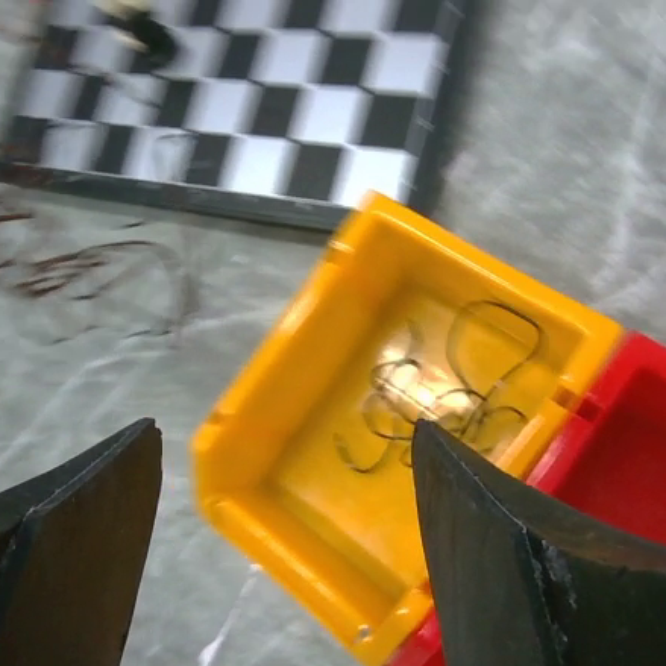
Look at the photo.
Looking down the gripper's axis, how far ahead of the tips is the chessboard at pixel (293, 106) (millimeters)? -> 260
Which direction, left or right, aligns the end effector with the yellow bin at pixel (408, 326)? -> right
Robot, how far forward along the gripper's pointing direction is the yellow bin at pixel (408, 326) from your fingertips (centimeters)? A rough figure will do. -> 14
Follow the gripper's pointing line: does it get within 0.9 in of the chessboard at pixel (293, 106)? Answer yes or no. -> no
